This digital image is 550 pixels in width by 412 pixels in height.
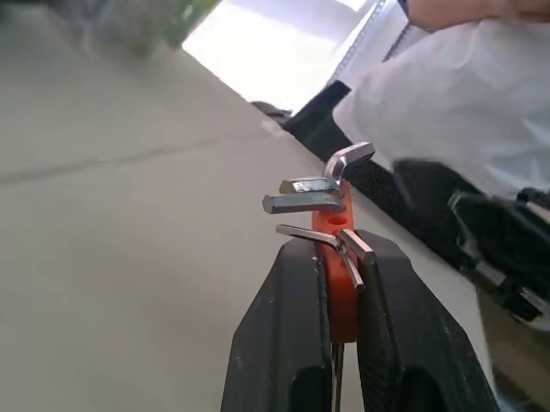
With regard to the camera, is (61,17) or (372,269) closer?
(372,269)

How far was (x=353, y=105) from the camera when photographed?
2.272 ft

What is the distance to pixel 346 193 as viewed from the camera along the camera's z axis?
4.05 inches

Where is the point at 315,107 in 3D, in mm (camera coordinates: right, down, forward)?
(73, -177, 730)

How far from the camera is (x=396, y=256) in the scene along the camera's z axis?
79 millimetres

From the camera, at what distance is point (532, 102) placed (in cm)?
56.7

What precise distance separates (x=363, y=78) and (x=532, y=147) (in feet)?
0.949

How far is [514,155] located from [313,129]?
32.7 centimetres

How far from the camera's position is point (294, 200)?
3.68 inches

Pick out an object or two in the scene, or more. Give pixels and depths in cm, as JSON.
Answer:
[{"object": "hex key holder", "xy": [336, 271], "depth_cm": 8.0}]

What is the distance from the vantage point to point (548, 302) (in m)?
0.190

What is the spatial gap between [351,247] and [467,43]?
0.623 meters

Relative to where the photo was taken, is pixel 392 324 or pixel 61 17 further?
pixel 61 17

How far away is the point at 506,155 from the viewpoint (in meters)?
0.601

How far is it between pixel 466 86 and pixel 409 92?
8.5 centimetres

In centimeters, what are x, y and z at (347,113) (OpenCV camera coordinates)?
(12.7, -16.0, 69.9)

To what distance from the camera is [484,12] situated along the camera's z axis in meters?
0.557

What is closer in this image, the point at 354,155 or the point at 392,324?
the point at 392,324
